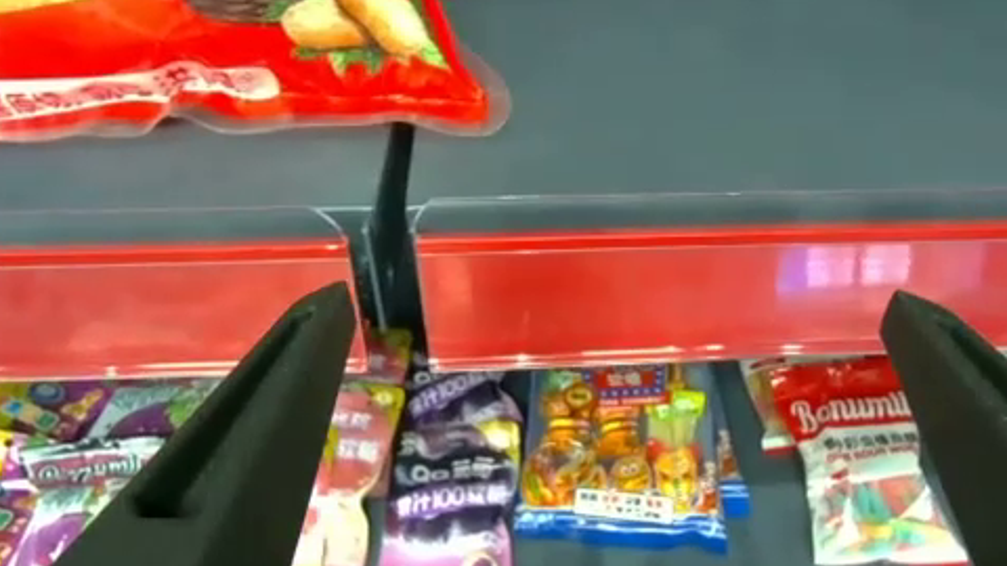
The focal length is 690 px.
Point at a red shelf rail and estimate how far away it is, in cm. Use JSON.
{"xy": [622, 296], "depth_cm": 19.2}
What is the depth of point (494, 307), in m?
0.191
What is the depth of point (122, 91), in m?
0.204
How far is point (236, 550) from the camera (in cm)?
8.0
